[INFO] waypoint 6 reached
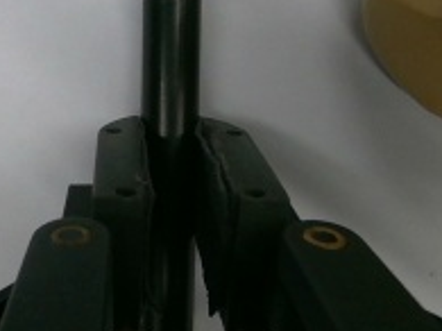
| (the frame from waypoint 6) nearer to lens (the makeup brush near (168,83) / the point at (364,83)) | the makeup brush near (168,83) |
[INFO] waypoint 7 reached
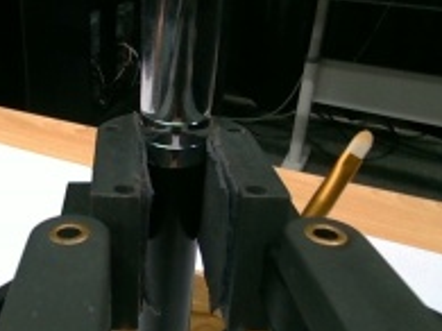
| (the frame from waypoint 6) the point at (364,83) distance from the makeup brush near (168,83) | 51 millimetres |
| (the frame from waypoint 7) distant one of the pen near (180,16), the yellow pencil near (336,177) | the yellow pencil |
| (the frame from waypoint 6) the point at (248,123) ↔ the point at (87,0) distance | 44 millimetres |
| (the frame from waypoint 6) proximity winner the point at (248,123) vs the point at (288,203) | the point at (288,203) |
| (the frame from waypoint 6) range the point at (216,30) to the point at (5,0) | 46 millimetres |
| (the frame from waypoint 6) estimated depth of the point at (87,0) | 102 millimetres |
